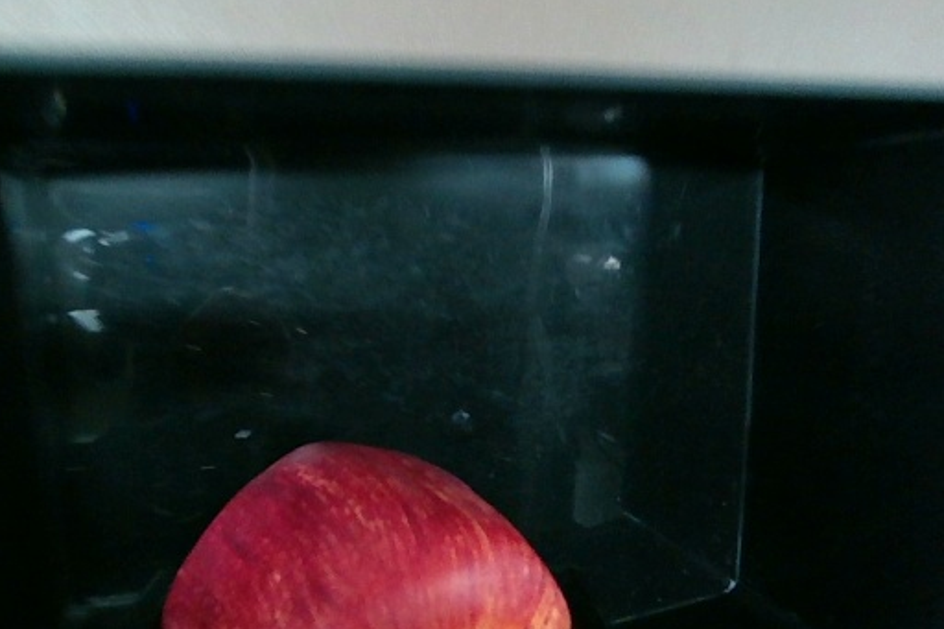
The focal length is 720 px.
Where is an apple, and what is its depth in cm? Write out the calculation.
Location: (373, 605)
Endpoints: (166, 599), (565, 599)
Size in pixels = 565 - 166 = 399 px
Real size: about 7.4 cm
Depth = focal length * real size / size in pixels = 720 * 7.4 / 399 = 13.4 cm
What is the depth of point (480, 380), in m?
0.29
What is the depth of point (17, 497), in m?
0.22
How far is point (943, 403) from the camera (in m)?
0.26
